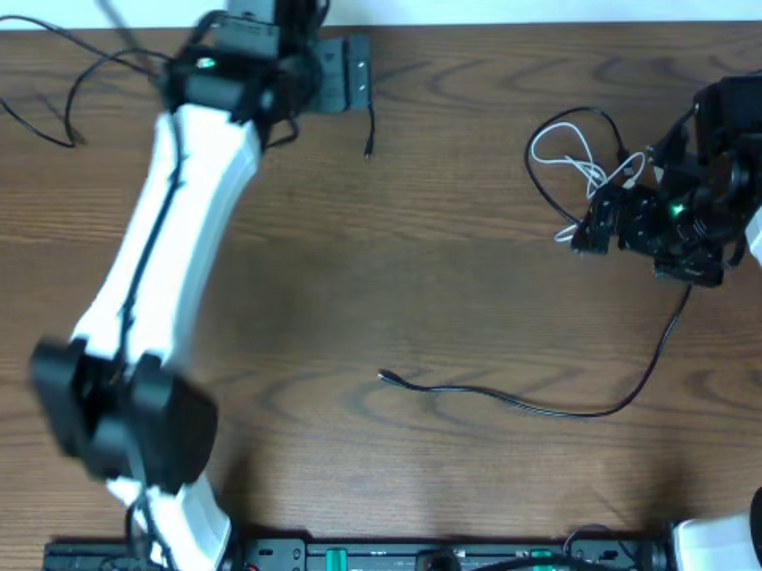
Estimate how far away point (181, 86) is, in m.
0.507
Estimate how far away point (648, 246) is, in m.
0.670
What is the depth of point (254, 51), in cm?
55.6
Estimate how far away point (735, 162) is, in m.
0.521
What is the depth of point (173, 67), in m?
0.513
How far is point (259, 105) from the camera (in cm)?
52.1
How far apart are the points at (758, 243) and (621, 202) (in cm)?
19.0
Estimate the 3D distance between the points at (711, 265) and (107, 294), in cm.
53.9
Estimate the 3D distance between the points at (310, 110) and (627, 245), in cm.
32.1
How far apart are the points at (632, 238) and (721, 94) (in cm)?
14.3
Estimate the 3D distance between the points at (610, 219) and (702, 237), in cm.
9.0
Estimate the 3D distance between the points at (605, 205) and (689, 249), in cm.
8.7
